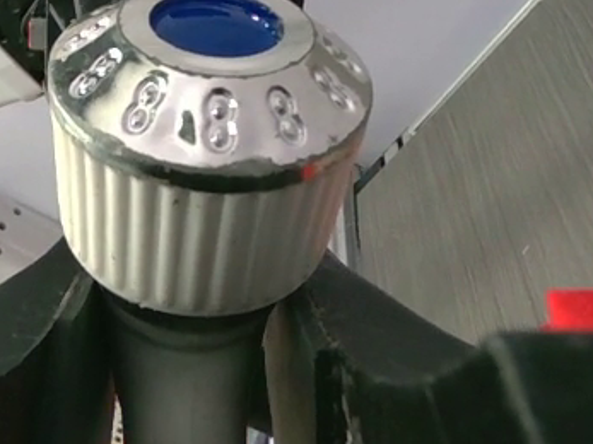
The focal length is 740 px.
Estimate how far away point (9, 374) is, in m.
0.064
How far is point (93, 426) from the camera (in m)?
0.092
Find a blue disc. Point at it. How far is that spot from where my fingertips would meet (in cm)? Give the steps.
Where the fingertips would meet: pixel (190, 215), depth ≈ 14.9 cm
Blue disc: pixel (212, 23), depth ≈ 9.2 cm
Forward = object depth − fingertip depth = 9.2 − 14.9 = -5.7 cm
Right of the fingertips ≈ 0.4 cm
Down from the fingertips ≈ -3.1 cm
Straight-line distance = √(forward² + right² + down²) = √((-5.7)² + 0.4² + (-3.1)²) = 6.5 cm
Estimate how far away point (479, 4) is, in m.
0.730
